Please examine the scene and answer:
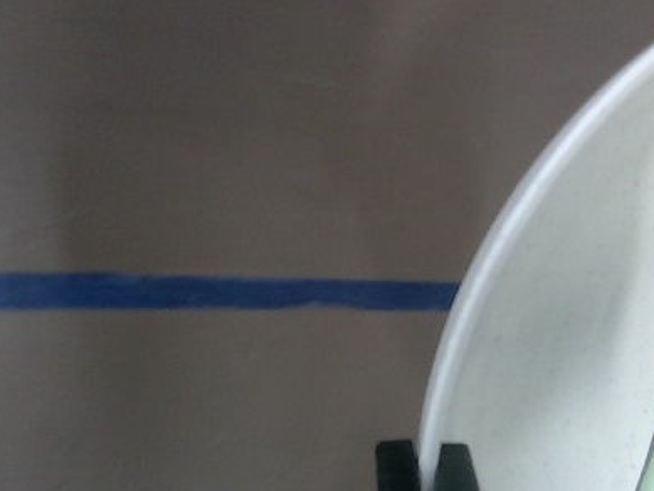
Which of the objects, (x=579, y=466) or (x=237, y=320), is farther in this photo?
(x=237, y=320)

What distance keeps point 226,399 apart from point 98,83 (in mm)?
97

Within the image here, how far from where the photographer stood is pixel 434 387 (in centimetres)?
14.5

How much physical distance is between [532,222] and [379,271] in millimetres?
98

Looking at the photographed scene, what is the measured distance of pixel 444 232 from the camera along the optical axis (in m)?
0.253

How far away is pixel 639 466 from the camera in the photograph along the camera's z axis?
0.190 meters

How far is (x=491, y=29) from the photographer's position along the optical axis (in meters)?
0.244

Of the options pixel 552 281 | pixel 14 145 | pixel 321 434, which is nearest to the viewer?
pixel 552 281

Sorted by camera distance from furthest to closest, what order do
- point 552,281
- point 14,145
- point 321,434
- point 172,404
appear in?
1. point 321,434
2. point 172,404
3. point 14,145
4. point 552,281

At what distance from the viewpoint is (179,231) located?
0.224m

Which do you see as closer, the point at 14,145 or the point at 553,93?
the point at 14,145

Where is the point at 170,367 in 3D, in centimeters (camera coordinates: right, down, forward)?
(-4.6, 3.6, 23.1)

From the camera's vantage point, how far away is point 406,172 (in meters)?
0.244

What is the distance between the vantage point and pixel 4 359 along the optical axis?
0.704ft

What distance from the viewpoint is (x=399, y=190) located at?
0.803 ft

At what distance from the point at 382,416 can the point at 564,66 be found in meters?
0.129

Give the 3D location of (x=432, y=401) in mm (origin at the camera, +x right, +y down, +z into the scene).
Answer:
(20, 29, 144)

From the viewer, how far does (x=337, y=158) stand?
0.235 m

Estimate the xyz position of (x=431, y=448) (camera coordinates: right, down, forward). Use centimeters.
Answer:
(2.0, 3.8, 14.6)

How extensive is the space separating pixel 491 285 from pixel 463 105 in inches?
4.23

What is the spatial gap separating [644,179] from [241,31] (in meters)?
0.114

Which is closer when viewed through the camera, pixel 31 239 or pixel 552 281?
pixel 552 281

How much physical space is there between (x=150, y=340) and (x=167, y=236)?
3.1cm
